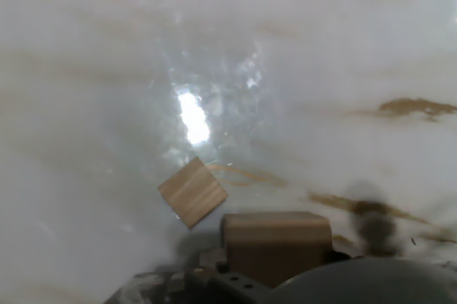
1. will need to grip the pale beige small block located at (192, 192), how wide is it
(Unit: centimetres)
About 2.9 cm
